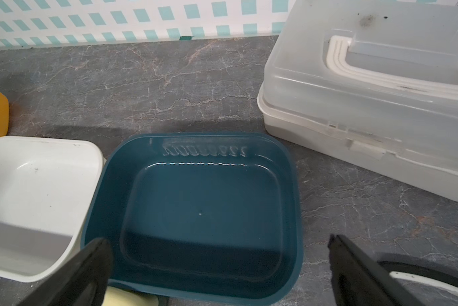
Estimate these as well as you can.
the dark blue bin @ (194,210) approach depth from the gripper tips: 0.168 m
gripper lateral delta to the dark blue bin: Left 0.034 m
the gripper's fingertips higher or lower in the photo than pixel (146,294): Higher
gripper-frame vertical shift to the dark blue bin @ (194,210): Down 0.145 m
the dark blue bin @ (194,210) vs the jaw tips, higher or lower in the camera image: Higher
